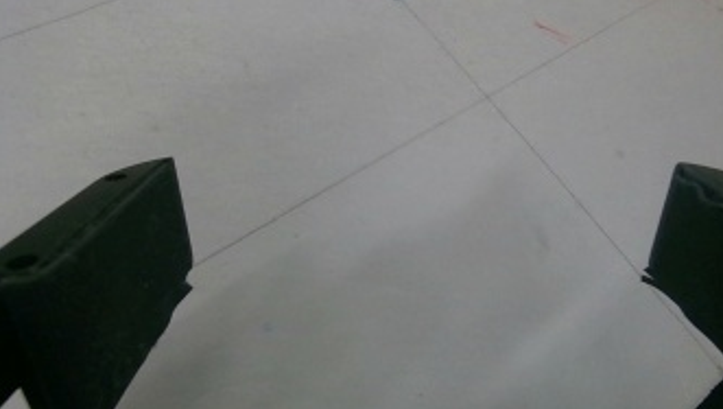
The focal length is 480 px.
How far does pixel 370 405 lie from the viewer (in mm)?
116

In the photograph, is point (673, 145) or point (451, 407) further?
point (673, 145)

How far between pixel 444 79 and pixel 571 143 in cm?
4.8

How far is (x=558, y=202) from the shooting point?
14.5cm

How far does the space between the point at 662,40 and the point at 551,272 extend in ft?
0.372

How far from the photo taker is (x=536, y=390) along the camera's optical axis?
121 mm

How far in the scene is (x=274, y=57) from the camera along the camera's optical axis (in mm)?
158

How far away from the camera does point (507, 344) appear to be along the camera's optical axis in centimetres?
12.5

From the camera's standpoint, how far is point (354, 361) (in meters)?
0.120

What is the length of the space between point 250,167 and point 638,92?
0.139m

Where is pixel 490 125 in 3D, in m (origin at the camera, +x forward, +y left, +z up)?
(0.155, -0.043, 0.026)

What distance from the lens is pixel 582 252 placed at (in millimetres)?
139

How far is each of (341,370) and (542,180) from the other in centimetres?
8.5

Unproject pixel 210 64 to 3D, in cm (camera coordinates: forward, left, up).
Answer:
(15.4, 4.7, 4.4)

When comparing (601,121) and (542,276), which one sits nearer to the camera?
(542,276)

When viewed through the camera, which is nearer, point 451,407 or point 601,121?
point 451,407

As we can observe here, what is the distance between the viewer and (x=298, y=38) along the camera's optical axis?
0.162 m

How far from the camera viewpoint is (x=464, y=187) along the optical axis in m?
0.144

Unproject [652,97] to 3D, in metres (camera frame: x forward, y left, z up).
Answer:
(0.167, -0.106, 0.039)

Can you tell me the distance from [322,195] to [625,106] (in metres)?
0.113

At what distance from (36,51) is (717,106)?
0.231 m
